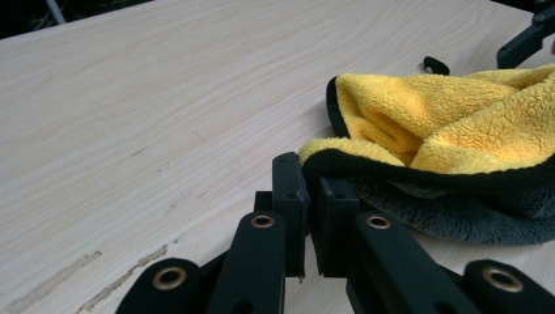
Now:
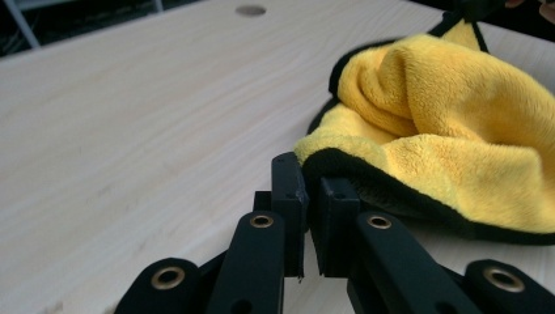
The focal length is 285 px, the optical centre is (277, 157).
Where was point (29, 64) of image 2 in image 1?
[65, 34]
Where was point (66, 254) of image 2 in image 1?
[102, 208]
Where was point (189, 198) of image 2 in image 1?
[218, 164]
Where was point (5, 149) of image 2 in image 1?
[46, 111]
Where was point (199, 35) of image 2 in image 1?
[228, 13]
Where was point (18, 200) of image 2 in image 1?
[58, 157]
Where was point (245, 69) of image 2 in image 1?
[273, 47]
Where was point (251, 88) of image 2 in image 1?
[280, 64]
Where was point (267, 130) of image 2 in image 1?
[295, 105]
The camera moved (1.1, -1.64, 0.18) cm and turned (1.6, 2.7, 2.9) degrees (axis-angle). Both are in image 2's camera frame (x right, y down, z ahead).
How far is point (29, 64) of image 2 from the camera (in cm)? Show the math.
Same point in image 1: (65, 34)
Lens distortion: small
Without the rotation = (65, 34) rotated by (-1.6, -2.7, -2.9) degrees = (40, 50)
Disparity in y = 50 - 64 = -14 px
Pixels from centre = 50 - 157 = -107 px
Depth = (focal length * move down - pixels from centre * move ahead) / disparity = (285 * (-1.64) - (-107) * 0.18) / (-14) = (-467.4 - (-19.26)) / (-14) = -448.14 / (-14) = 32.0 cm
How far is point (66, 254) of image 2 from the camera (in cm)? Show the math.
Same point in image 1: (102, 208)
Lens distortion: small
Without the rotation = (102, 208) rotated by (-1.6, -2.7, -2.9) degrees = (85, 227)
Disparity in y = 227 - 254 = -27 px
Pixels from centre = 227 - 157 = 70 px
Depth = (focal length * move down - pixels from centre * move ahead) / disparity = (285 * (-1.64) - 70 * 0.18) / (-27) = (-467.4 - 12.6) / (-27) = -480 / (-27) = 17.8 cm
